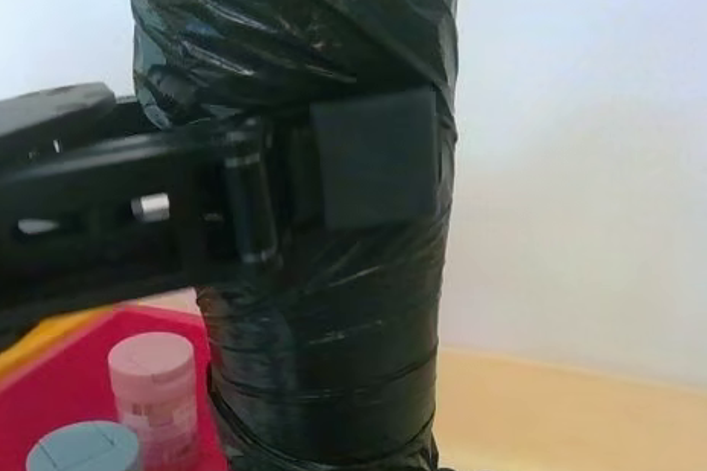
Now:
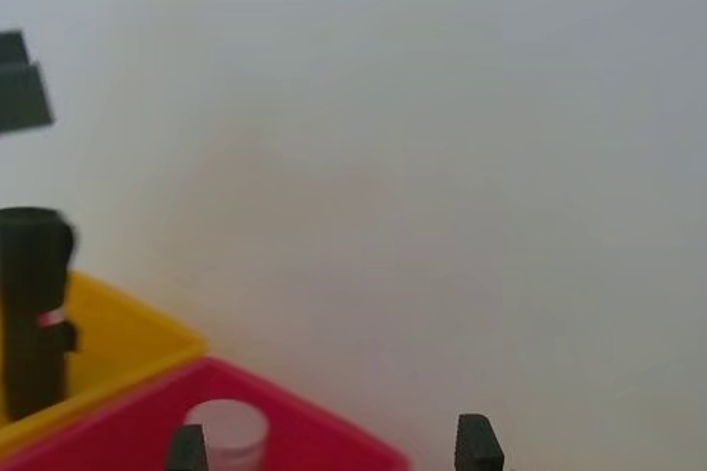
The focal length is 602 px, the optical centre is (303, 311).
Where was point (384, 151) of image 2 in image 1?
hidden
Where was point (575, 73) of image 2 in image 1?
out of view
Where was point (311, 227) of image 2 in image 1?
hidden
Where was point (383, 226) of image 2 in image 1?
hidden
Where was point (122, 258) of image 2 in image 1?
hidden
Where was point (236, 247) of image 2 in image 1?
hidden
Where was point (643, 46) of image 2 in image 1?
out of view
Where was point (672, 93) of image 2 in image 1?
out of view
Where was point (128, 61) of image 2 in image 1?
out of view
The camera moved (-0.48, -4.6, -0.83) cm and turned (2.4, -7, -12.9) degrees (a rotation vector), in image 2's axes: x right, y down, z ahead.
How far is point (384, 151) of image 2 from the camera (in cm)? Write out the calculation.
Same point in image 1: hidden, so can't triangulate
Depth by eye ≈ 40.7 cm
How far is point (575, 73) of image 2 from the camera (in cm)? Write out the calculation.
Same point in image 1: out of view, so can't triangulate
Depth by eye ≈ 33.1 cm
